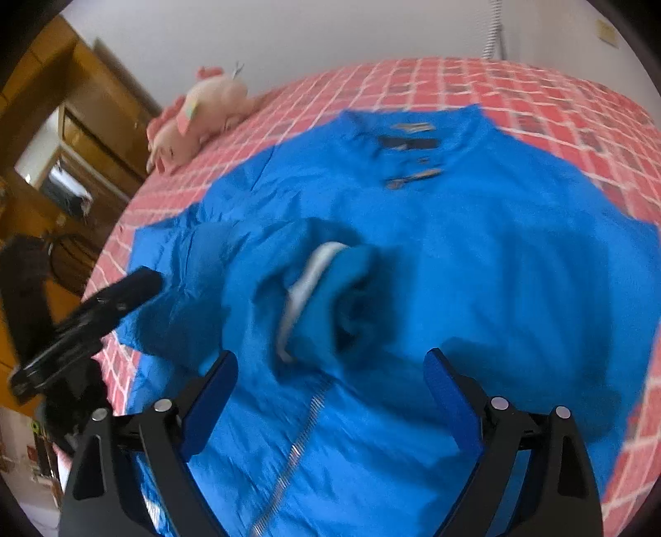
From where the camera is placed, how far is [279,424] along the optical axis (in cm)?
14.8

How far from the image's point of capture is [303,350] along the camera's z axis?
0.467ft

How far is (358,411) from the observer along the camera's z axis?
0.133 meters

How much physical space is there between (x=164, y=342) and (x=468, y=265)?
235 mm

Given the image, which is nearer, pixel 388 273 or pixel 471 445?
pixel 471 445

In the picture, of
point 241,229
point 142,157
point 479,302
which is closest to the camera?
point 479,302

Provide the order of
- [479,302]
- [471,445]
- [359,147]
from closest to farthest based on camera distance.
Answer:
[471,445] < [479,302] < [359,147]

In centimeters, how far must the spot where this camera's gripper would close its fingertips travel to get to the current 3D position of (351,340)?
1.5

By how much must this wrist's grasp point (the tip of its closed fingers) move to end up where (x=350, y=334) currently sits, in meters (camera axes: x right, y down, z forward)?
(0.010, -0.007, 0.010)

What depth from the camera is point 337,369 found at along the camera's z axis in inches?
5.38

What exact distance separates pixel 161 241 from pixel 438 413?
1.073 feet

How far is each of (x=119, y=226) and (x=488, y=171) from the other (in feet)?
2.911

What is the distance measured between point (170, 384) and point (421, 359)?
0.721 ft

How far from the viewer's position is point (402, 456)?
0.110 m

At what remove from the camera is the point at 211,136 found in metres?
0.530

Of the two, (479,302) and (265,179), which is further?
(265,179)

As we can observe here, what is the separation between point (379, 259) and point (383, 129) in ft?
0.584

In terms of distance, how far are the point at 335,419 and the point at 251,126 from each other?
21.09 inches

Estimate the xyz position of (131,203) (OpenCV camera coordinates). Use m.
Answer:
(-0.657, -0.260, 0.621)

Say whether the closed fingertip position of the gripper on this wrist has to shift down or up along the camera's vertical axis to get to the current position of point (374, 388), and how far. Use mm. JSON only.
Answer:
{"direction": "down", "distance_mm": 25}

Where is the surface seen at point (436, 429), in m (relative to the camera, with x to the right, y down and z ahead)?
(0.056, 0.078, 0.109)

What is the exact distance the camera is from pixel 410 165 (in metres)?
0.207

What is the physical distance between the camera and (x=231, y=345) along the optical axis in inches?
6.82

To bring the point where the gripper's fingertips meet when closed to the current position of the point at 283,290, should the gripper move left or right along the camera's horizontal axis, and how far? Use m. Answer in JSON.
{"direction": "left", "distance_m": 0.029}

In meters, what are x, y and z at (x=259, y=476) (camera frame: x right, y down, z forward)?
(-0.050, 0.135, 0.134)

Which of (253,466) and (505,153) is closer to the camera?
(253,466)

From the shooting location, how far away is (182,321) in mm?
184
